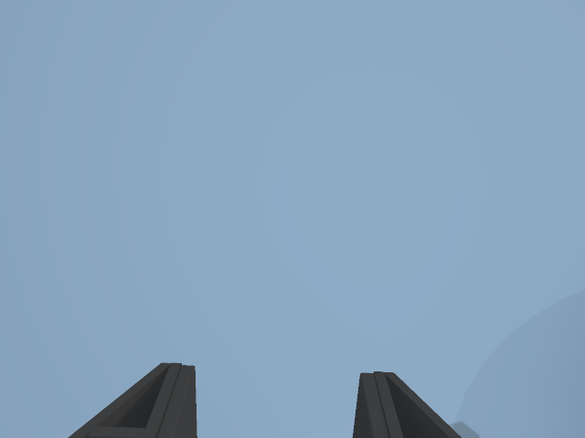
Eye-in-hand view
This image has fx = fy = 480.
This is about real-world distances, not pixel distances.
distance from pixel [338, 10] to pixel [335, 151] is roughly 41 mm
distance from pixel [260, 272] to pixel [422, 145] is roughly 64 mm
distance from pixel [100, 289] to pixel [561, 415] is roughly 157 mm
Looking through the camera, pixel [335, 151] is about 148 mm away.
The distance from the camera to pixel [422, 145] comes out to 145 mm.
